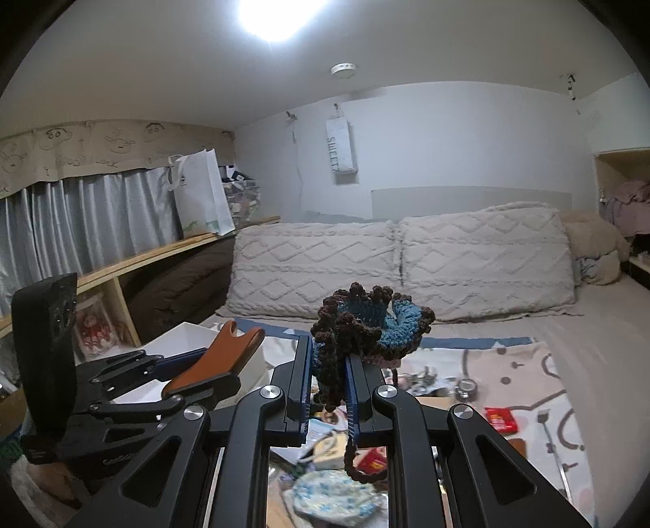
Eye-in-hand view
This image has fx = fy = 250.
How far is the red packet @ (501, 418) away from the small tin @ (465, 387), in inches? 4.1
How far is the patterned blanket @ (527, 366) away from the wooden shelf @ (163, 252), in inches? 44.1
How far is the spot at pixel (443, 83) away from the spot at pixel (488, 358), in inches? 50.2
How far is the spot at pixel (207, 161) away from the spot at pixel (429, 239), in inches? 36.0
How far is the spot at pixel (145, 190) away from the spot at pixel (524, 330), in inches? 62.1
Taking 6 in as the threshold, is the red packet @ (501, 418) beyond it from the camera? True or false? true
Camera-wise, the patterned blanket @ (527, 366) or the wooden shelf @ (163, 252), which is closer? patterned blanket
